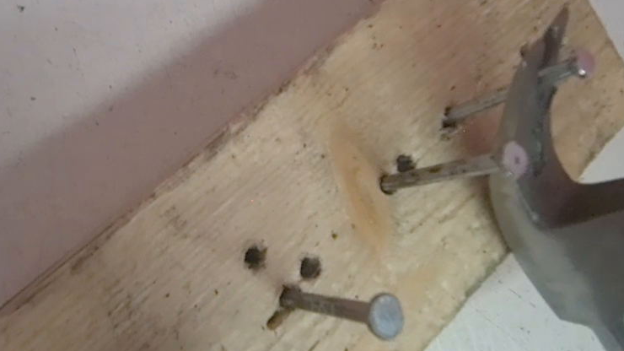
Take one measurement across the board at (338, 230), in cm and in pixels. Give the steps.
Physical size ≈ 7.8 cm
Edge pixels: (244, 113), (428, 342)
Apparent size = sqrt((428 - 244)^2 + (342 - 113)^2) = 294 px
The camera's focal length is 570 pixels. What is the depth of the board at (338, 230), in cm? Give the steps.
Depth = focal length * physical size / apparent size = 570 * 7.8 / 294 = 15.1 cm
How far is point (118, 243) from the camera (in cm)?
13.5
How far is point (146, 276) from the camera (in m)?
0.136
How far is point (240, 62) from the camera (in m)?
0.188
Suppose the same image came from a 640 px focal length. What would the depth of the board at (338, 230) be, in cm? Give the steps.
Depth = focal length * physical size / apparent size = 640 * 7.8 / 294 = 17.0 cm
